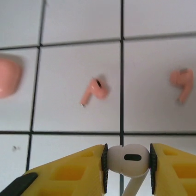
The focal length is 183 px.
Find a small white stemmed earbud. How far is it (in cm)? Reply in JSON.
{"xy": [130, 157], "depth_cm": 9.0}
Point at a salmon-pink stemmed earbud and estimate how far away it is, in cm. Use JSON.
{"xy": [95, 91], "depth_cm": 18.2}
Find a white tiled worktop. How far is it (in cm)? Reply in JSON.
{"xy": [171, 15], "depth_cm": 19.7}
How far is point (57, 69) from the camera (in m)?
0.206
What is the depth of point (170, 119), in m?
0.175
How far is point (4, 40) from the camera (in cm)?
22.6
